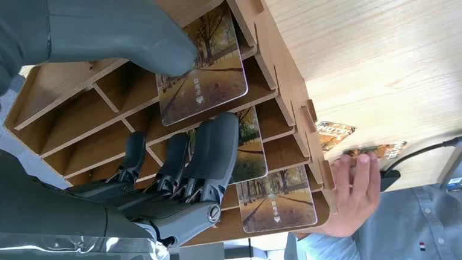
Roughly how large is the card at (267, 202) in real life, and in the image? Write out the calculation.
Real span ≈ 5.1 cm
Endpoints: (240, 208), (311, 194)
Span in pixels = √((311 − 240)² + (208 − 194)²) = 72 px
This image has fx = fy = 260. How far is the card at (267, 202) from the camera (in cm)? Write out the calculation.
Depth = focal length × real span ÷ span in pixels = 260 × 5.1 ÷ 72 = 18.4 cm
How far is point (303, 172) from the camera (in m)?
0.180
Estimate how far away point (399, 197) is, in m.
0.633
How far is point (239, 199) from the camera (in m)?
0.193
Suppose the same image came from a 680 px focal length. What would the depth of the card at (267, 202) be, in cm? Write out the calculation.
Depth = focal length × real span ÷ span in pixels = 680 × 5.1 ÷ 72 = 48.2 cm
